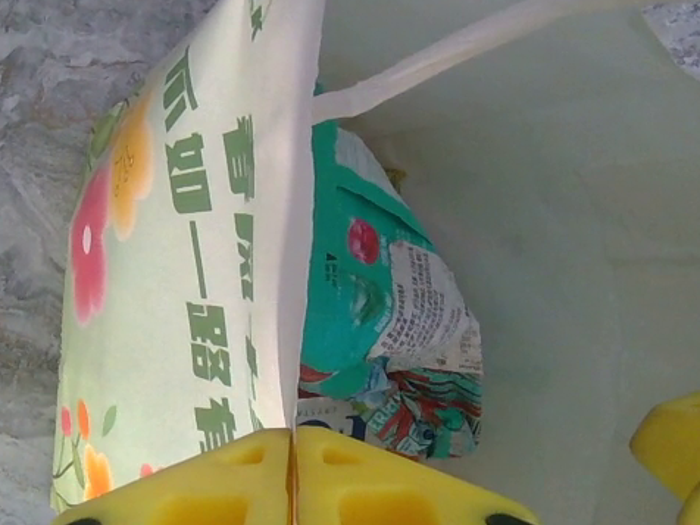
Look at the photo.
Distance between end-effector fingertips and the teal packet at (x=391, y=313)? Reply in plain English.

7.2 centimeters from the fingertips.

